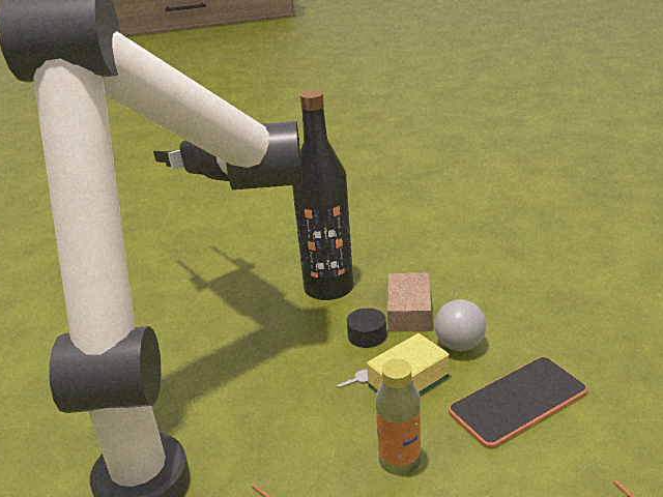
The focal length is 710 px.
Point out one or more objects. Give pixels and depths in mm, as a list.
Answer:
- ball (460,325): 879 mm
- cylinder (367,327): 930 mm
- bottle (398,418): 710 mm
- box (408,302): 958 mm

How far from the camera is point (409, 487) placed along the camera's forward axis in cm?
73.8

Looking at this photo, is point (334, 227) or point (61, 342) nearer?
point (61, 342)

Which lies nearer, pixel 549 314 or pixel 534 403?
pixel 534 403

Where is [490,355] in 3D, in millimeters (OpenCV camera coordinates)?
(206, 139, 907)

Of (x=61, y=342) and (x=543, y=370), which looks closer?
(x=61, y=342)

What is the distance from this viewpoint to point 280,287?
1079 mm

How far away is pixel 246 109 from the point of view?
177.6 cm

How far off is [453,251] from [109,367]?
0.635m

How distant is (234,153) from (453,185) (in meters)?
0.652

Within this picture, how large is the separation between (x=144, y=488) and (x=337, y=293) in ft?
1.350

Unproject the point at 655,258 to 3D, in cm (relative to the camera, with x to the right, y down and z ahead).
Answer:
(50.0, 1.5, 107.1)

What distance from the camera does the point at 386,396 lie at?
70.8 cm

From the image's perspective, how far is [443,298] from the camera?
1022 millimetres

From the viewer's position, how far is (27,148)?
1.644 m

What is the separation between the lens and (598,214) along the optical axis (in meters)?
1.199

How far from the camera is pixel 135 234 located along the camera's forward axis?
4.119 ft

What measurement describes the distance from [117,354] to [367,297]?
46.1 centimetres
